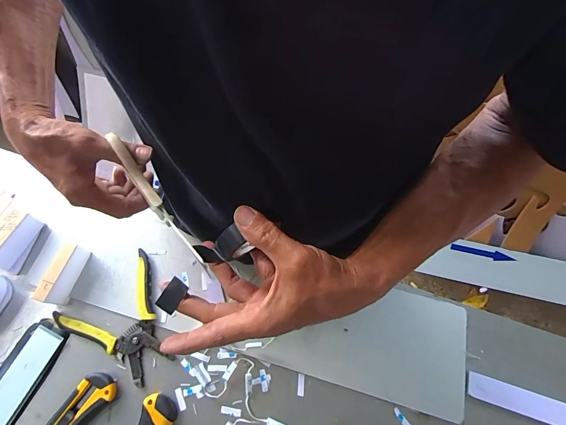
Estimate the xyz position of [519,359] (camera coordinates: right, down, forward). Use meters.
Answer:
(0.297, 0.186, 0.440)

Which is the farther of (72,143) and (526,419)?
(526,419)

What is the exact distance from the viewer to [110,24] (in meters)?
0.198

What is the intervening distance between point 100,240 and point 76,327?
12.6cm

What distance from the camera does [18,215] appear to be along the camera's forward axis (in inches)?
17.47

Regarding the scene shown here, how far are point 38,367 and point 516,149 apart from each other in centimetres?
58.4

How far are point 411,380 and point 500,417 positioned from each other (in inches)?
4.19

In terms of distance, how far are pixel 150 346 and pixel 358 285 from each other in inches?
12.18

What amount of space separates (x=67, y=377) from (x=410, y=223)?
0.456 meters

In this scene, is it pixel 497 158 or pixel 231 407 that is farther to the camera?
pixel 231 407

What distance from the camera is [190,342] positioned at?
25.8 centimetres

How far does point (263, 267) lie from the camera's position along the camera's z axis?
32.0 cm

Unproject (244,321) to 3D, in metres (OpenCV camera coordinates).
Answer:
(-0.032, 0.085, 0.255)

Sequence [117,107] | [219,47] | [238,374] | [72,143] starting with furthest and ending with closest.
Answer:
[117,107] → [238,374] → [72,143] → [219,47]

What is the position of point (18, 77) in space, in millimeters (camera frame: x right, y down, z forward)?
(-256, -131, 291)

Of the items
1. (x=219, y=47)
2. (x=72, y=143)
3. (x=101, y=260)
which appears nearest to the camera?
(x=219, y=47)

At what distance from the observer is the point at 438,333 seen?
451 millimetres

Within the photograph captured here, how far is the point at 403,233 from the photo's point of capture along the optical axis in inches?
11.38

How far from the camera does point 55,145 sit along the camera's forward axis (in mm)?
285

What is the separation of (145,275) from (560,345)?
1.839 ft

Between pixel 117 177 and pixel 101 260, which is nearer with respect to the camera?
pixel 117 177

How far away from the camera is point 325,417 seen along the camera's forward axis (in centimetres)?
40.8

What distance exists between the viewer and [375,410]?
0.415 metres
